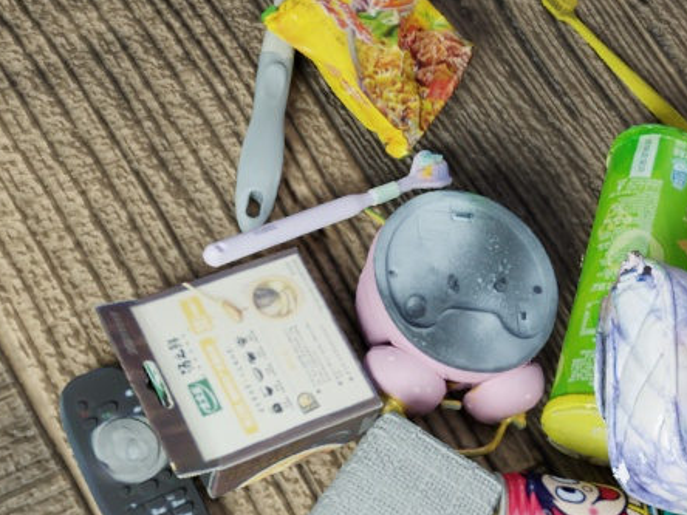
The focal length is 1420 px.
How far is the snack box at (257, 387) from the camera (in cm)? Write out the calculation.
Opposite edges: (143, 411), (341, 327)
True size ≈ 12.0 cm
Size in the image = √((341 - 143)² + (411 - 327)²) = 215 px
Depth = focal length × true size / size in the image = 1420 × 12.0 / 215 = 79.3 cm
